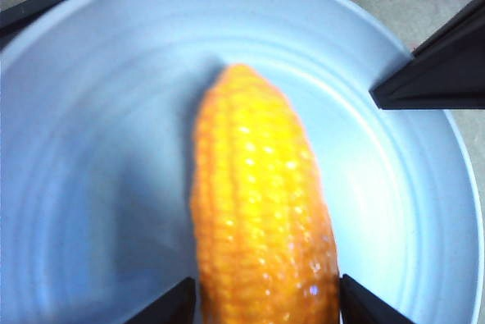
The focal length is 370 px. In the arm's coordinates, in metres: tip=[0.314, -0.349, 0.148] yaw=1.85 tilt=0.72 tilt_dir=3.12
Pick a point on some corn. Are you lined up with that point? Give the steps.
Corn: pixel (266, 252)
Spot straight below the gripper: (271, 286)
Error right in the image ≈ -0.007 m
Error up in the image ≈ 0.008 m
Image right, in the arm's axes = (cos(yaw), sin(yaw)) = (cos(1.85), sin(1.85)) = (-0.276, 0.961)
Image up, in the arm's axes = (-sin(yaw), cos(yaw)) = (-0.961, -0.276)
Move = error right × image right + error up × image up = -0.007 × (-0.276, 0.961) + 0.008 × (-0.961, -0.276) = (-0.006, -0.009) m
Target = tip + move = (0.314, -0.349) + (-0.006, -0.009) = (0.308, -0.358) m
Distance to move = √((-0.006)² + (-0.009)²) = 0.011 m
Lined up (within 0.02 m)? 0.011 < 0.02, so yes
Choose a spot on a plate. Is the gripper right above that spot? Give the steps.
Plate: pixel (106, 78)
Spot straight below the gripper: (271, 286)
Error right in the image ≈ -0.059 m
Error up in the image ≈ 0.070 m
Image right, in the arm's axes = (cos(yaw), sin(yaw)) = (cos(1.85), sin(1.85)) = (-0.276, 0.961)
Image up, in the arm's axes = (-sin(yaw), cos(yaw)) = (-0.961, -0.276)
Move = error right × image right + error up × image up = -0.059 × (-0.276, 0.961) + 0.070 × (-0.961, -0.276) = (-0.051, -0.076) m
Target = tip + move = (0.314, -0.349) + (-0.051, -0.076) = (0.263, -0.425) m
Distance to move = √((-0.051)² + (-0.076)²) = 0.092 m
Lined up (within 0.02 m)? 0.092 ≥ 0.02, so no
